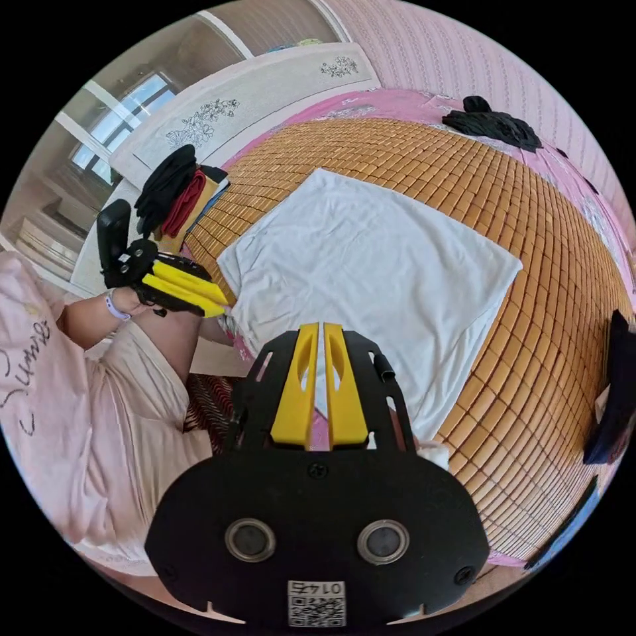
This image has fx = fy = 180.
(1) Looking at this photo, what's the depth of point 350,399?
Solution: 70mm
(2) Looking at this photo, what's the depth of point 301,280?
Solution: 265mm
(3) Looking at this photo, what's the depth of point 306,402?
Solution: 70mm
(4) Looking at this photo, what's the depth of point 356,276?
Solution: 239mm
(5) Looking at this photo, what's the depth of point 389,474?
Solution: 41mm
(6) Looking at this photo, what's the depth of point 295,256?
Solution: 283mm
